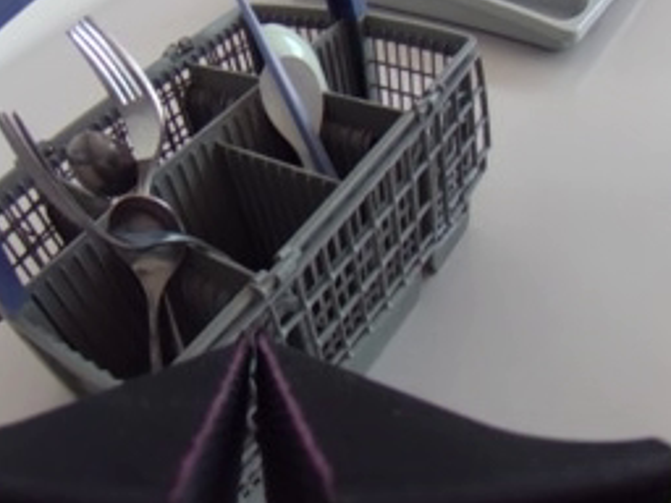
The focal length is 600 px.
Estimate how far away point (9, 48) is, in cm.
70.7
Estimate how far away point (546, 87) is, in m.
0.410
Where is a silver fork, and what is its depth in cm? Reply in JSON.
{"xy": [114, 66], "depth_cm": 21.2}
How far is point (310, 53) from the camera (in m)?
0.270
